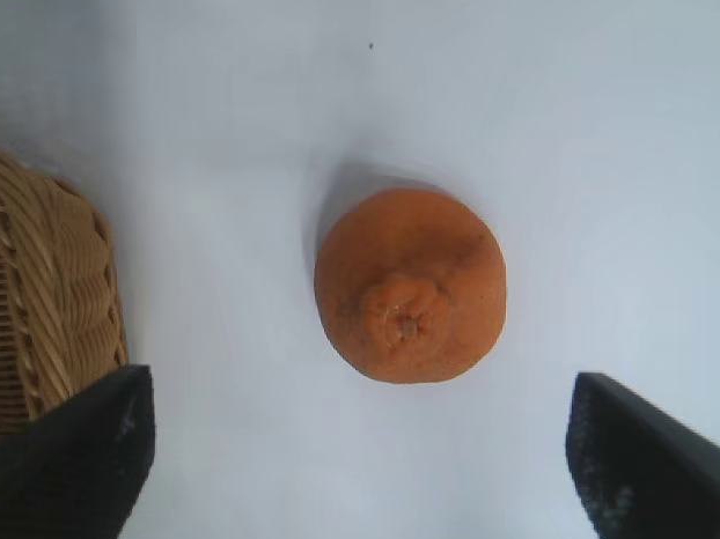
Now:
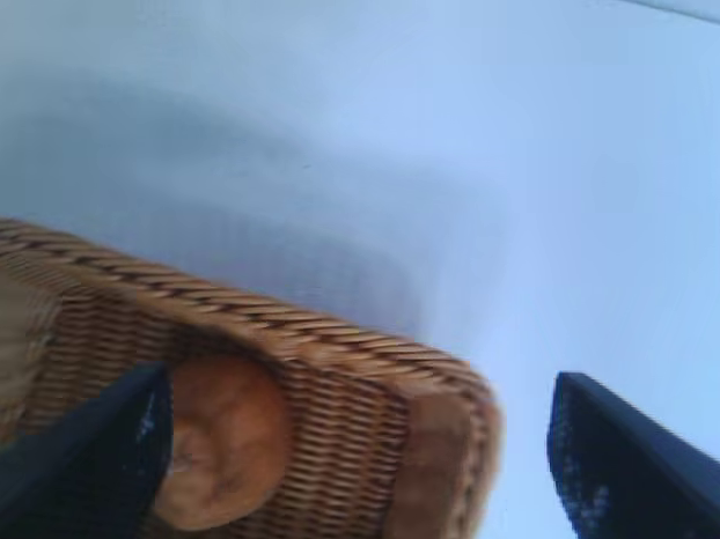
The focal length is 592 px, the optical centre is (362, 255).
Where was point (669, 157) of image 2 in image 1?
out of view
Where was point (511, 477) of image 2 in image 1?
[214, 245]
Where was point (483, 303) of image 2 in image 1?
[109, 54]
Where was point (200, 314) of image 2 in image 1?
out of view
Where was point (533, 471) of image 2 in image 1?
[235, 231]
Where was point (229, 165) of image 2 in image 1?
out of view
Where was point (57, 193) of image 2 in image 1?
out of view
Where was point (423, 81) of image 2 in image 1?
out of view
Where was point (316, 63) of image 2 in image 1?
out of view
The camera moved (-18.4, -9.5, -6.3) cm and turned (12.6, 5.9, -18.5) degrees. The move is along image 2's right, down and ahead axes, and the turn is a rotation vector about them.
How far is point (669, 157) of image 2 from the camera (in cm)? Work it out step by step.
In image 1: out of view, so can't triangulate
Depth ≈ 34.3 cm
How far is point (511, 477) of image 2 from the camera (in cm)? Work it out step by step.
In image 1: (214, 245)
Lens distortion: small
Corrected for the turn = (214, 245) rotated by (-12.6, -5.9, 18.5) degrees = (136, 317)
Disparity in x = 136 - 511 = -375 px
Pixels from centre = 136 - 362 = -226 px
Depth = (focal length · move right - pixels from centre · move ahead) / disparity = (592 · (-18.4) - (-226) · (-6.3)) / (-375) = (-10892.8 - 1423.8) / (-375) = -12316.6 / (-375) = 32.8 cm
